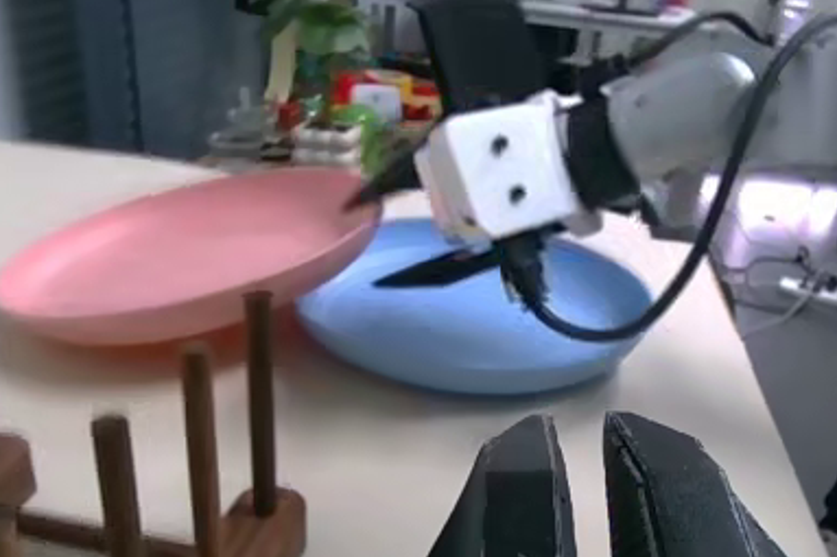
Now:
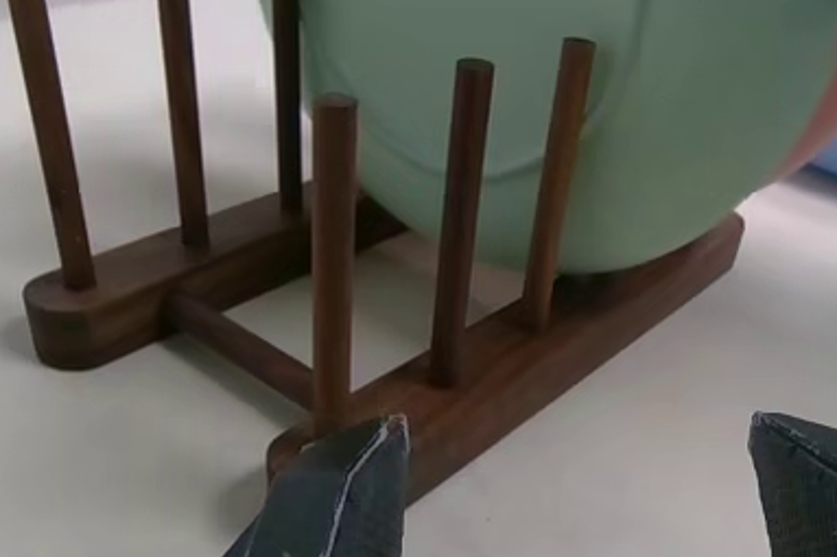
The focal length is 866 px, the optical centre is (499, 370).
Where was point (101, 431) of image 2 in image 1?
out of view
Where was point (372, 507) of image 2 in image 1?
on the gripper
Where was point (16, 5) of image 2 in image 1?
out of view
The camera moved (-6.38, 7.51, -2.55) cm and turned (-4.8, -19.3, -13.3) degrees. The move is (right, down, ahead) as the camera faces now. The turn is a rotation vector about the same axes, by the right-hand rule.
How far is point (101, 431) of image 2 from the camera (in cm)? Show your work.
In image 1: out of view, so can't triangulate
Estimated depth: about 20.5 cm
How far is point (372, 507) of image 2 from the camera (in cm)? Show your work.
In image 1: it moves with the camera, so can't triangulate
Estimated depth: about 8.5 cm
